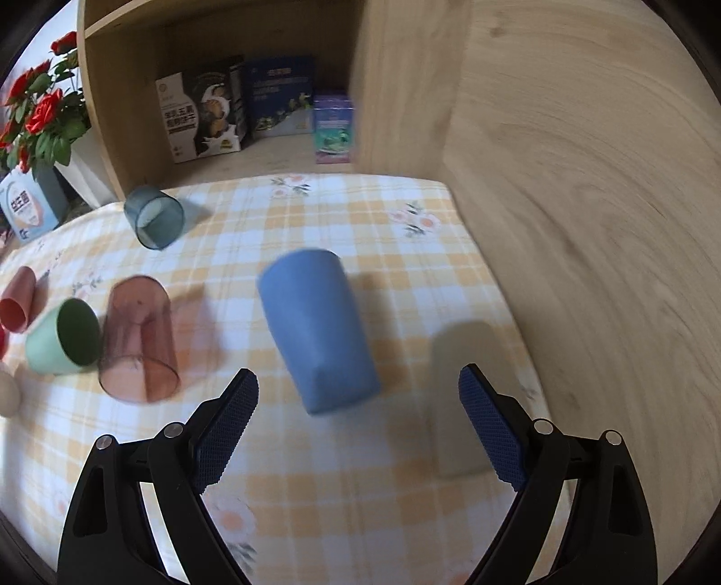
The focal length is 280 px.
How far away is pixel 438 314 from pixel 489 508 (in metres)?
0.184

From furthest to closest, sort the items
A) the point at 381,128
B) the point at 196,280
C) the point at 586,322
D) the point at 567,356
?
the point at 381,128, the point at 196,280, the point at 567,356, the point at 586,322

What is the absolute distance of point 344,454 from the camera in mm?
180

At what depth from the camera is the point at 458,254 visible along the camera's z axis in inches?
12.37

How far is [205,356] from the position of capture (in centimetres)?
21.6

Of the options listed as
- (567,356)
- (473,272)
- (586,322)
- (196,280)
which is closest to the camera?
(586,322)

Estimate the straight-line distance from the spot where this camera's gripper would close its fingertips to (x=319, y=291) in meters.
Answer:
0.075

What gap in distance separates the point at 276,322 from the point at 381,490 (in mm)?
143

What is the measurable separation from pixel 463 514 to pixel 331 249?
285mm

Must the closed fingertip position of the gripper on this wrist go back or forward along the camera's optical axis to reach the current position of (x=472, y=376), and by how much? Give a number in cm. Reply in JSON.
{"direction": "back", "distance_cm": 3.3}

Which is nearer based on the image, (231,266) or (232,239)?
(231,266)

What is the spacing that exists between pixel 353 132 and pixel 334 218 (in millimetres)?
201

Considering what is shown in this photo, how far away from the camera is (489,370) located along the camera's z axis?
0.163 m

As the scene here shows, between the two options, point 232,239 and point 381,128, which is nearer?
point 232,239

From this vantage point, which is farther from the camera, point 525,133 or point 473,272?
point 473,272

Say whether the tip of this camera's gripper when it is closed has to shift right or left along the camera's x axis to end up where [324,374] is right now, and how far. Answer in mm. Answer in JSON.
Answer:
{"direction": "left", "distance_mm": 20}

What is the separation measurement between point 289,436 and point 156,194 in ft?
1.029

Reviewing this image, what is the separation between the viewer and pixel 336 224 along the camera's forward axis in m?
0.331

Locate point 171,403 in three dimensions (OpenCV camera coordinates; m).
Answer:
(-0.155, 0.088, 0.186)

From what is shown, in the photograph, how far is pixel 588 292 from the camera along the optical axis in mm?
159

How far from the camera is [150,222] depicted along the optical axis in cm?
26.1

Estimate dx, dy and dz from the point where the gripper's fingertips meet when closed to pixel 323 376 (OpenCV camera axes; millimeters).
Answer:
(-21, 11, 37)

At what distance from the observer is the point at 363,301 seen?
0.264 m

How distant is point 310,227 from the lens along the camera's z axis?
326mm

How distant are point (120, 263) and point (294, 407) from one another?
1.029 feet

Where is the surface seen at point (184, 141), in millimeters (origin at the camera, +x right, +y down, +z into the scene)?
(-384, -354, 465)

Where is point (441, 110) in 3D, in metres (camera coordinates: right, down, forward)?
(0.124, -0.275, 0.322)
